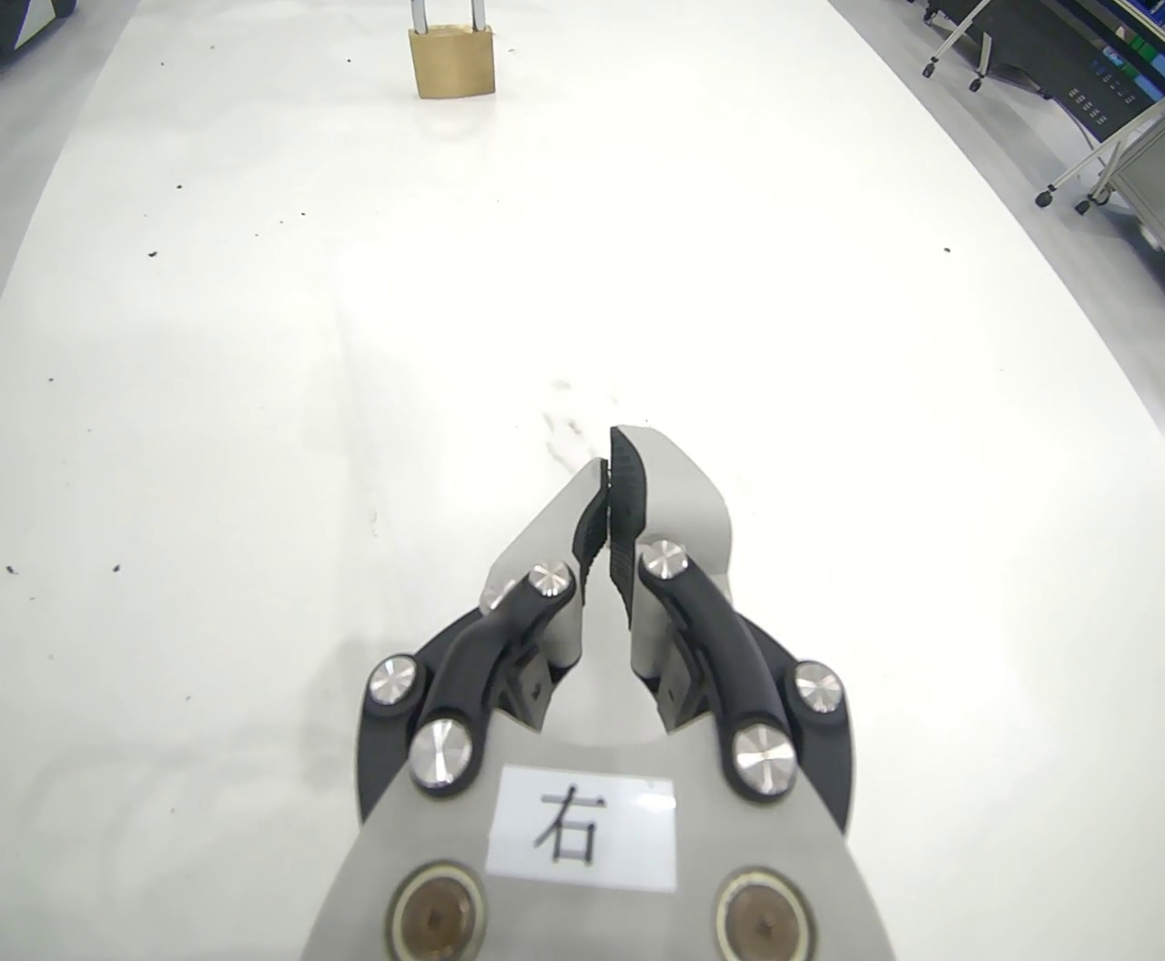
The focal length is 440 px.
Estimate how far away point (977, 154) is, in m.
1.858
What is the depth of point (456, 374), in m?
0.165
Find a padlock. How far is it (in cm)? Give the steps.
Position in the image: (454, 60)
Endpoints: (411, 50), (493, 47)
Apparent span = √((493 − 411)² + (50 − 47)²) = 82 px
Real span ≈ 4.3 cm
Depth = focal length × real span ÷ apparent span = 440 × 4.3 ÷ 82 = 23.1 cm
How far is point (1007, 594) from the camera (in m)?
0.161
